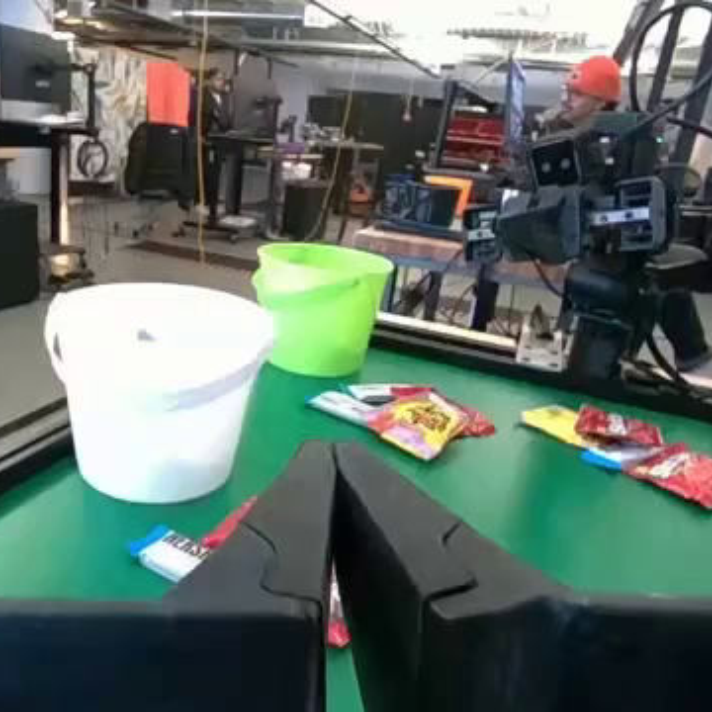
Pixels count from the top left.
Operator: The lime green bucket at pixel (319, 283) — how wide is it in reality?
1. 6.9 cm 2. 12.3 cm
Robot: 2.
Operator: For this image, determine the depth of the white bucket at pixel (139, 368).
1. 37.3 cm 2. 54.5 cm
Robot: 1.
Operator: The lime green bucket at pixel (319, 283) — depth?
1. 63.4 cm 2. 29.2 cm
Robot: 1.
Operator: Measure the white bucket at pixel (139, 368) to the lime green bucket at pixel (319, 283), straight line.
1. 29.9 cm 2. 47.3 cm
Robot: 1.
